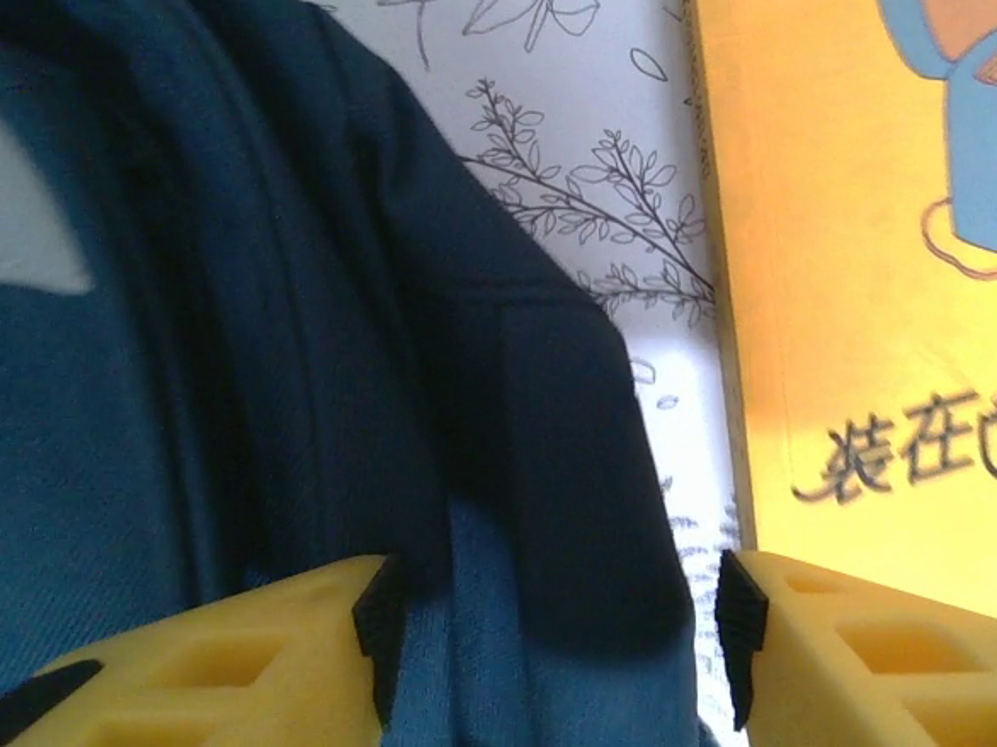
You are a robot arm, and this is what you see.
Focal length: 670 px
Which side of the fingers is the fabric seen at [361, 363] on, and how far over in centimetres? Return JSON. Use signs: + is right.
=> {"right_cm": -2.8}
Quick check: fingertips to the fabric seen at [361, 363], along the approach axis, how far in centimetres? Return JSON.
=> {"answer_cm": 1.1}
